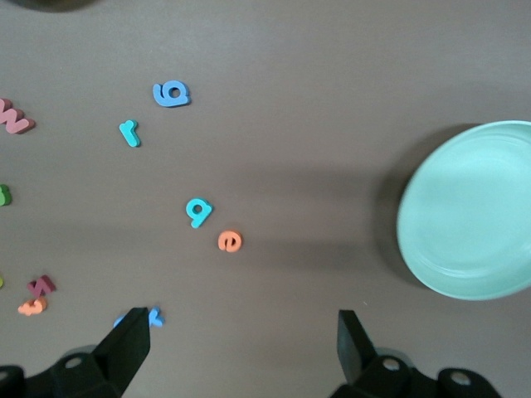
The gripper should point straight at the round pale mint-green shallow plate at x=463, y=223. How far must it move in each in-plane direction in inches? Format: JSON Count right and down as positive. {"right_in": 9.2, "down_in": -0.4}
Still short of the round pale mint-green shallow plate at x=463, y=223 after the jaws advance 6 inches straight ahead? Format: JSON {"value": true}
